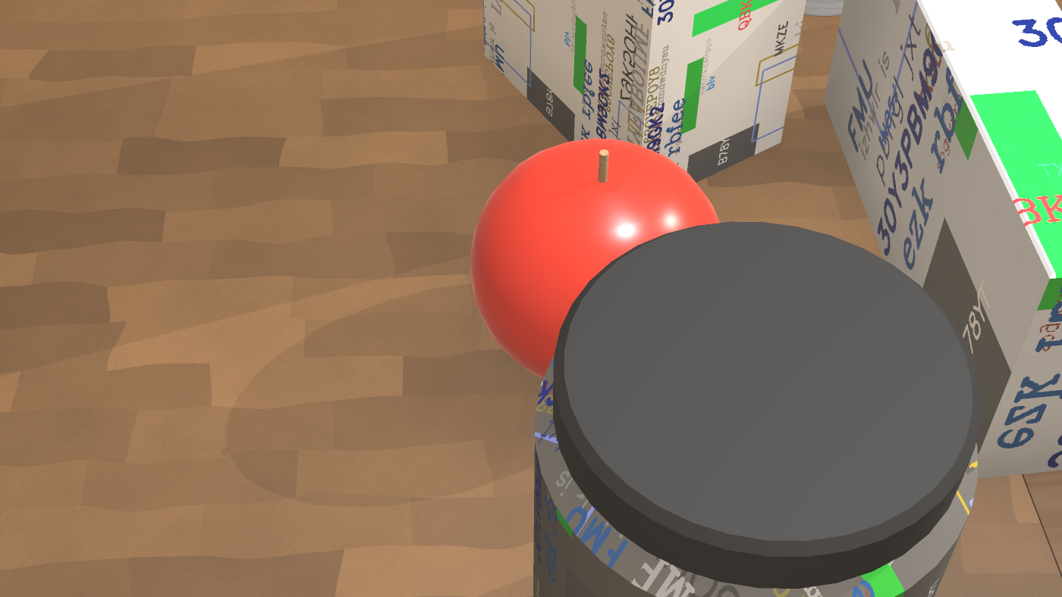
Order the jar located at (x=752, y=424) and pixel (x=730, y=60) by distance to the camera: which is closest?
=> jar located at (x=752, y=424)
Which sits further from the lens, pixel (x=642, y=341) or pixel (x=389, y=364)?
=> pixel (x=389, y=364)
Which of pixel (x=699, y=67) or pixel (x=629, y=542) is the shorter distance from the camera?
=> pixel (x=629, y=542)
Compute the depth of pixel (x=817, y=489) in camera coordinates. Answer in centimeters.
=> 26.2
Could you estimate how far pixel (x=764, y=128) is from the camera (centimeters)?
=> 49.7
